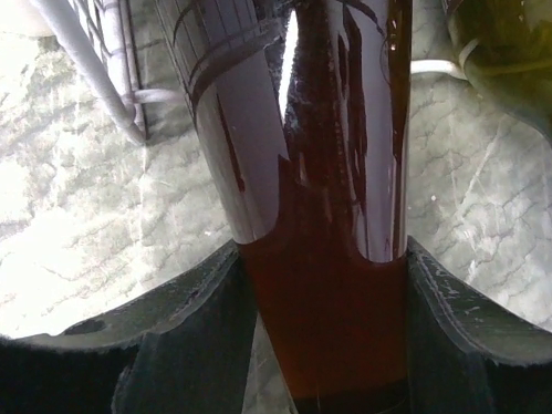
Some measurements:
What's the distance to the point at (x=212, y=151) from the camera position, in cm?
11.3
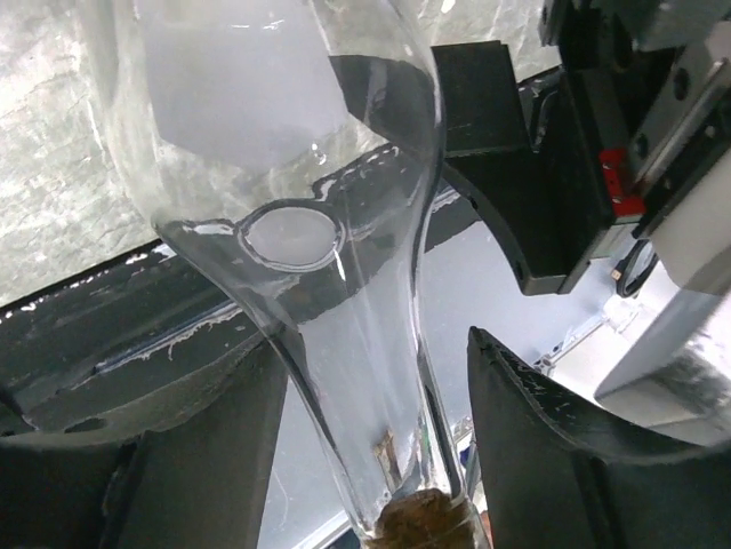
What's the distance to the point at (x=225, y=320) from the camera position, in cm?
33.5
